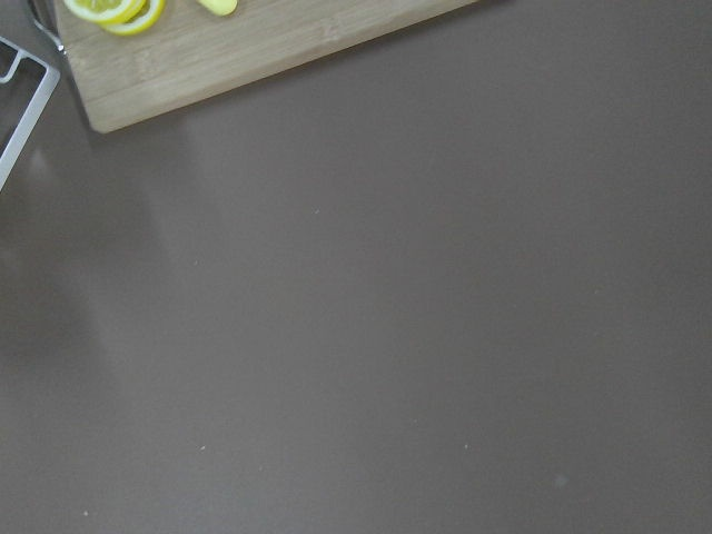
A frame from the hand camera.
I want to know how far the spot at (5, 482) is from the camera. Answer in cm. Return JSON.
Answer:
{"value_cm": 40.1}
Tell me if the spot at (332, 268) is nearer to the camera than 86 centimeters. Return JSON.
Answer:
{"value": true}
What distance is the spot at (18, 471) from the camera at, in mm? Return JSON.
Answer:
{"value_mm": 401}
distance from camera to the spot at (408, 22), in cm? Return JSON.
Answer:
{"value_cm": 36.5}
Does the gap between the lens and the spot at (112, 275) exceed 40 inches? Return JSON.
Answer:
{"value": false}
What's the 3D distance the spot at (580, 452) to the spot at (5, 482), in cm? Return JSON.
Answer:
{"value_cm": 44.0}
